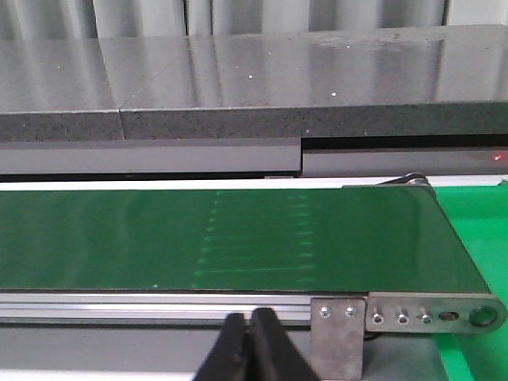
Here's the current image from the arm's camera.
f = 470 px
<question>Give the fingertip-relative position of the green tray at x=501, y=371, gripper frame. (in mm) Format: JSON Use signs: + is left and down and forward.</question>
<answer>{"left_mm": -165, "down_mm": 136, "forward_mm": 163}</answer>
